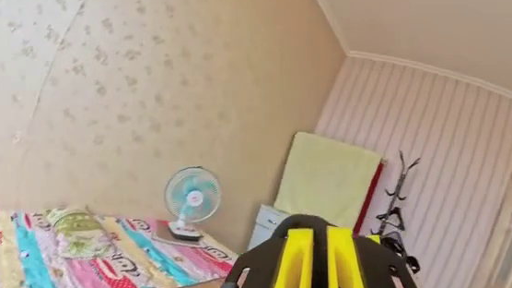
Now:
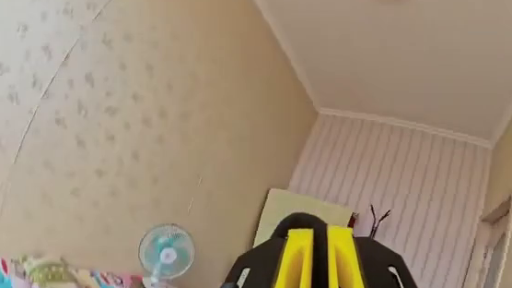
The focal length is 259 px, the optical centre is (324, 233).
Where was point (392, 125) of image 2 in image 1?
[425, 71]
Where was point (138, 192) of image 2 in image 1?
[163, 136]
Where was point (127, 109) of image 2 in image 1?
[149, 52]
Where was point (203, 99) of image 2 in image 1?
[228, 39]
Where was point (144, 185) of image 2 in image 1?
[168, 128]
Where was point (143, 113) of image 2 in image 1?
[165, 55]
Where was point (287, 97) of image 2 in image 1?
[315, 38]
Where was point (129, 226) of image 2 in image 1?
[154, 171]
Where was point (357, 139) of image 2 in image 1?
[388, 84]
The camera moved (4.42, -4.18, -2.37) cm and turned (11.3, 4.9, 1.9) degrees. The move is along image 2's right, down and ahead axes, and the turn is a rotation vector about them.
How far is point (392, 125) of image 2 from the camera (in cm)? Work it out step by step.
In image 1: (425, 71)
Lens distortion: too large to triangulate
Depth ≈ 328.5 cm
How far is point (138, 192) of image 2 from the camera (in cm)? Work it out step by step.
In image 1: (163, 136)
Lens distortion: too large to triangulate
Depth ≈ 152.6 cm
